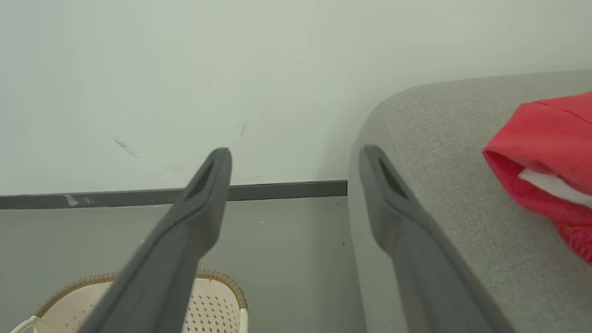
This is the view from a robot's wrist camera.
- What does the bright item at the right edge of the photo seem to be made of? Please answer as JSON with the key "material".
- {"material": "fabric"}
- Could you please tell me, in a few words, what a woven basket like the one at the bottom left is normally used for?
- Holding or storing things
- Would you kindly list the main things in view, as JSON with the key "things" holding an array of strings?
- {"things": ["gripper fingers", "light-coloured basket", "red cloth", "grey upholstered furniture", "white wall", "dark baseboard", "grey floor"]}
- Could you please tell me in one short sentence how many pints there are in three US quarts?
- There are six pints in three US quarts.
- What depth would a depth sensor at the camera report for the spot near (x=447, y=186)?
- 27.1 cm
